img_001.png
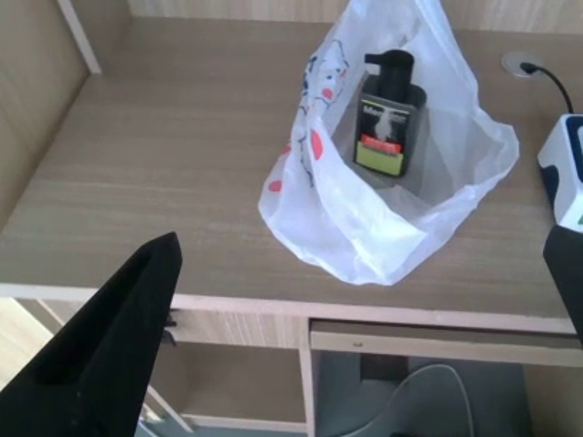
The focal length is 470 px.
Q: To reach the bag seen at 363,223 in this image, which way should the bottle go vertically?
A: down
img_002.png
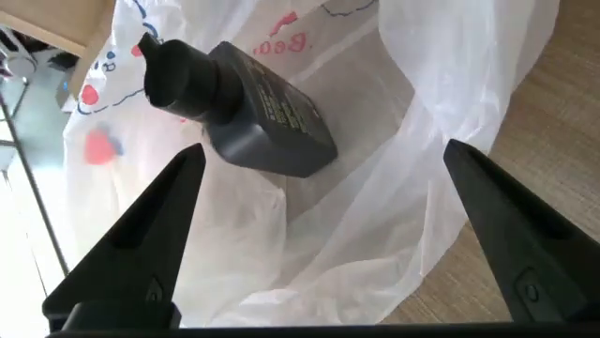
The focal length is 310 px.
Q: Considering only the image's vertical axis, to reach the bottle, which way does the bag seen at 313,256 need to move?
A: up
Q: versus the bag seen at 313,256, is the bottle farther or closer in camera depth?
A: closer
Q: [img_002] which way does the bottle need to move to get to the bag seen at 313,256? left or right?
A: right
